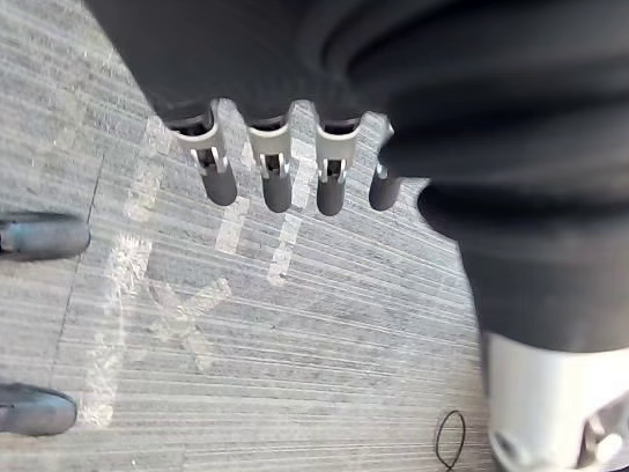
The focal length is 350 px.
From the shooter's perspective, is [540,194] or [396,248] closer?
[540,194]

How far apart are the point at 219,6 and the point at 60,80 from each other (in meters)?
0.653

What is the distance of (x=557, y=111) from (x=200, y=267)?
0.661m

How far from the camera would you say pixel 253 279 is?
0.716 meters

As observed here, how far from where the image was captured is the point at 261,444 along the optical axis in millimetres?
725

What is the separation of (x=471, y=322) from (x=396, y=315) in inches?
13.20

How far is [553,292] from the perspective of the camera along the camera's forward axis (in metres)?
0.078

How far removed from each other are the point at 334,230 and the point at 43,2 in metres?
0.627

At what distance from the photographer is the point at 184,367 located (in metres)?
0.649

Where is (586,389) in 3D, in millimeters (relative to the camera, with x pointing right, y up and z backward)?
(71, -40, -88)

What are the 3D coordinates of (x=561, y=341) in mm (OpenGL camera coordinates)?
(61, -26, -84)

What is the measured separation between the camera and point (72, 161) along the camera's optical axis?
573 mm

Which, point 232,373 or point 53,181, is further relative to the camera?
point 232,373

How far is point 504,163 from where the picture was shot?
0.068 meters

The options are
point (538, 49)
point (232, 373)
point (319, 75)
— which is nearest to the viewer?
point (538, 49)

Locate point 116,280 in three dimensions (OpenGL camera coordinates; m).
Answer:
(-0.328, -0.074, -0.597)

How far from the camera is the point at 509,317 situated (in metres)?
0.090

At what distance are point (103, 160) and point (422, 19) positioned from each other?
65.1 centimetres

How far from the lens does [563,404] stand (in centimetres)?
9.2

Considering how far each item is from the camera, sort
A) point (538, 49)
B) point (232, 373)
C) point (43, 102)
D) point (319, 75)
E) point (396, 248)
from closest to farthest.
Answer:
point (538, 49) < point (319, 75) < point (43, 102) < point (232, 373) < point (396, 248)

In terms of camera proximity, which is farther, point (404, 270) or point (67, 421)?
point (404, 270)

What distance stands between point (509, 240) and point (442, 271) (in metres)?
1.011

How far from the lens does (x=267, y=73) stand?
83mm
